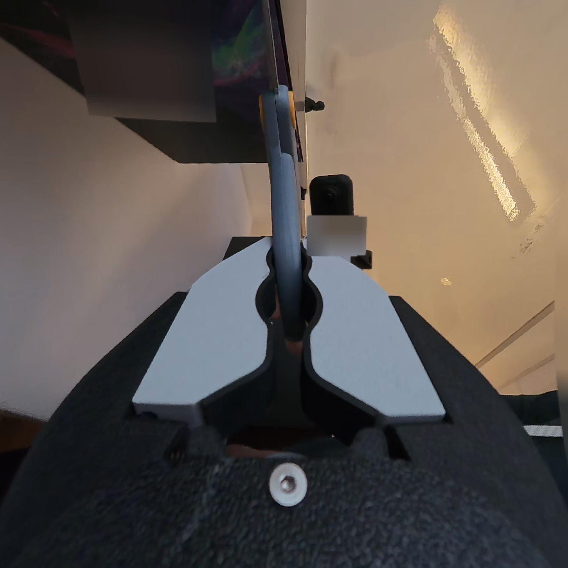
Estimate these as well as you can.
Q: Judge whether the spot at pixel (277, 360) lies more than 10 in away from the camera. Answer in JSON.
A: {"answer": true}
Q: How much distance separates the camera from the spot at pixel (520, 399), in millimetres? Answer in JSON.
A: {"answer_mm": 450}
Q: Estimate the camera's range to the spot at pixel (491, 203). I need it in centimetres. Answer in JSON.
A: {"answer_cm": 99.0}
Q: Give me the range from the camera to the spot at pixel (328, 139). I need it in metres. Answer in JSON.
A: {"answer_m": 0.850}
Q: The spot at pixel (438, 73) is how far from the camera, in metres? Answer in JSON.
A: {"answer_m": 0.690}
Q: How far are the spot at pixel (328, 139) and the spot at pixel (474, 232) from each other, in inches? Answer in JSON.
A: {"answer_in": 25.3}
